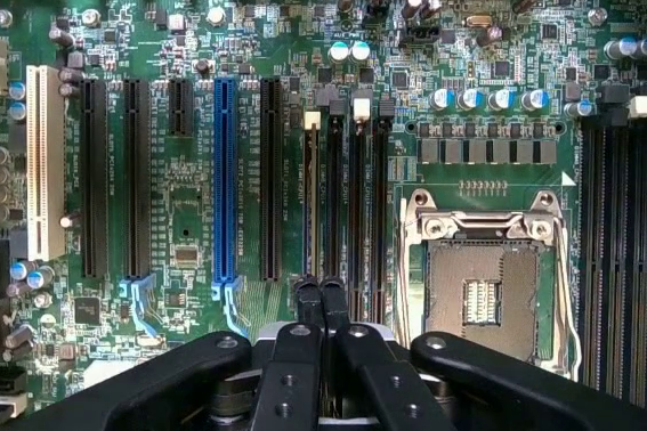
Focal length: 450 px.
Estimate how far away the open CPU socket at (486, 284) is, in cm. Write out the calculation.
True size ≈ 7.6 cm
Opposite edges: (396, 283), (568, 285)
Size in pixels = √((568 - 396)² + (285 - 283)²) = 172 px
Depth = focal length · true size / size in pixels = 450 · 7.6 / 172 = 19.9 cm
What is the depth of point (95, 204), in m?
0.203
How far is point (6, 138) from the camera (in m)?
0.209
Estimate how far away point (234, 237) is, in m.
0.204
